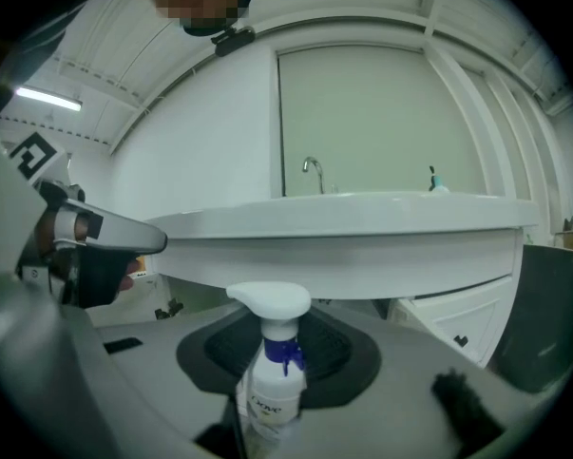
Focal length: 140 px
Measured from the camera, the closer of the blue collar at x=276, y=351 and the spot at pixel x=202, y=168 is the blue collar at x=276, y=351.
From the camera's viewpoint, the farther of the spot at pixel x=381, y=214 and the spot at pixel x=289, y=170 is the spot at pixel x=289, y=170.
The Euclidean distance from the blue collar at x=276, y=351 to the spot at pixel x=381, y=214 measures 16.3 centimeters.
